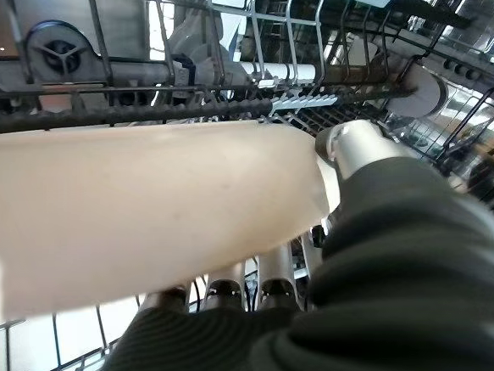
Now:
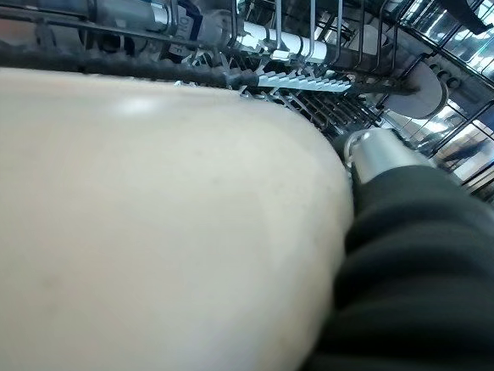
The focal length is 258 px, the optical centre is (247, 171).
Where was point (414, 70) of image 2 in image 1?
[409, 72]
